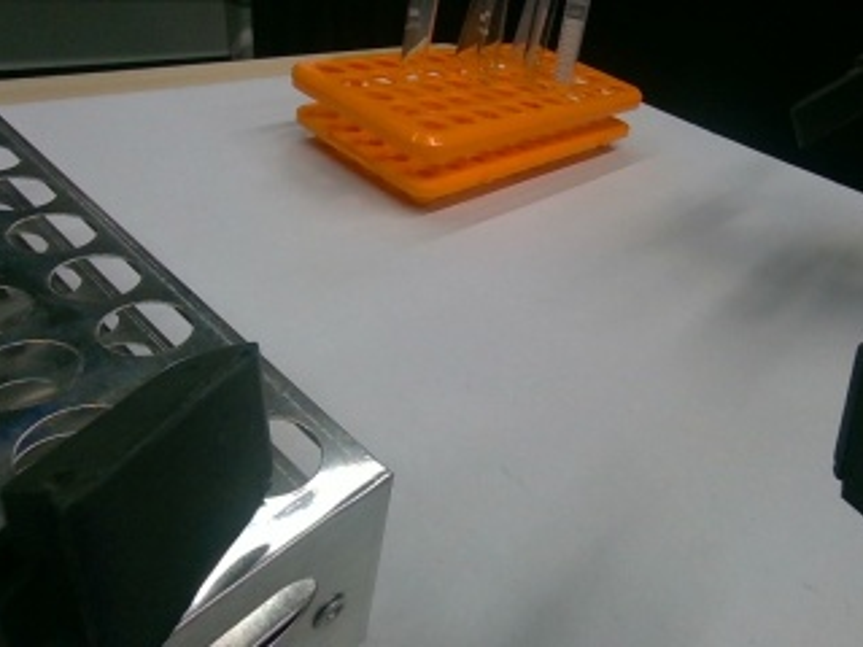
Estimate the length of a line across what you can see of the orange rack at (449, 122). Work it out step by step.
True span ≈ 21.3 cm
Edges: (314, 133), (613, 115)
Span in the image = √((613 - 314)² + (133 - 115)²) = 300 px
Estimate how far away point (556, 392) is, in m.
0.246
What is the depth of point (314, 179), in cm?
34.4
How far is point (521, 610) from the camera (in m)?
0.170
